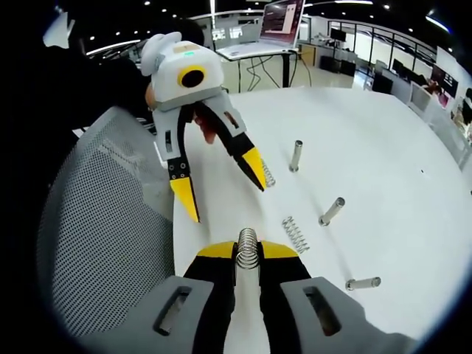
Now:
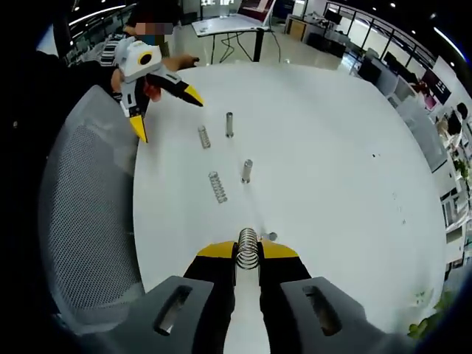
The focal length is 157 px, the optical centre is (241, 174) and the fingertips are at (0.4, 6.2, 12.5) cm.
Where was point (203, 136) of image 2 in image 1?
[263, 172]
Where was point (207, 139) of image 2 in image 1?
[269, 176]
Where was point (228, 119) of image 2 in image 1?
[297, 150]
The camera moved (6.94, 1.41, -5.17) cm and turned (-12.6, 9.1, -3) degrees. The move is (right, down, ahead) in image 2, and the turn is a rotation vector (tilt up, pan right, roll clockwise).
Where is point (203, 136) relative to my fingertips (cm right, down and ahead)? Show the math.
Same point in image 1: (263, 172)
Lens distortion: small
With the camera's turn undone = (263, 172) rotated by (12.6, -9.1, 3) degrees = (239, 137)
Disparity in x = 239 - 203 = 36 px
Pixels from centre = 239 - 241 = -2 px
Depth = (focal length · move right - pixels from centre · move ahead) / disparity = (157 · 6.94 - (-2) · (-5.17)) / 36 = (1089.58 - 10.34) / 36 = 1079.24 / 36 = 30.0 cm
Right of the camera ≈ -7.6 cm
Down from the camera ≈ -7.5 cm
Offset = (right, down, depth) - fingertips = (-7.6, -7.5, 30.0) - (0.4, 6.2, 12.5) = (-8.0, -13.7, 17.5) cm
Is that point where the fingertips would close? no
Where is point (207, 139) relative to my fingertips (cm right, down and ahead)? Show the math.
Same point in image 1: (269, 176)
Lens distortion: small
With the camera's turn undone = (269, 176) rotated by (12.6, -9.1, 3) degrees = (245, 142)
Disparity in x = 245 - 207 = 38 px
Pixels from centre = 245 - 241 = 4 px
Depth = (focal length · move right - pixels from centre · move ahead) / disparity = (157 · 6.94 - 4 · (-5.17)) / 38 = (1089.58 - (-20.68)) / 38 = 1110.26 / 38 = 29.2 cm
Right of the camera ≈ -6.6 cm
Down from the camera ≈ -6.7 cm
Offset = (right, down, depth) - fingertips = (-6.6, -6.7, 29.2) - (0.4, 6.2, 12.5) = (-7.0, -12.9, 16.7) cm
Is that point where the fingertips would close? no
